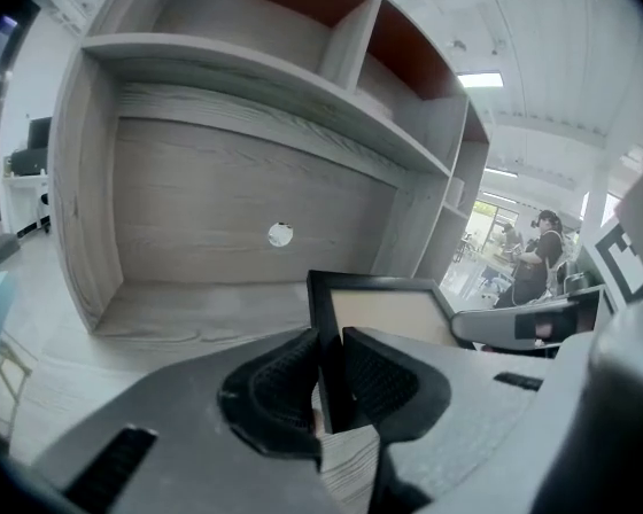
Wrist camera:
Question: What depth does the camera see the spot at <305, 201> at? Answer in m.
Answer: It's roughly 0.333 m from the lens.

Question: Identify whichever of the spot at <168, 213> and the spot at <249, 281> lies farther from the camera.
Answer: The farther one is the spot at <249, 281>.

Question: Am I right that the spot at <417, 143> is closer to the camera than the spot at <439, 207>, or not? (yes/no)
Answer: Yes.

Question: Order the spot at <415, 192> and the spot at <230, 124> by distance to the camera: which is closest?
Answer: The nearer one is the spot at <230, 124>.

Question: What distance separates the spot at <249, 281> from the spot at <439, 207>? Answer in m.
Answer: approx 0.454 m

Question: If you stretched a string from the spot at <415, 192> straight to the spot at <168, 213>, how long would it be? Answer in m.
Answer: Just about 0.526 m.

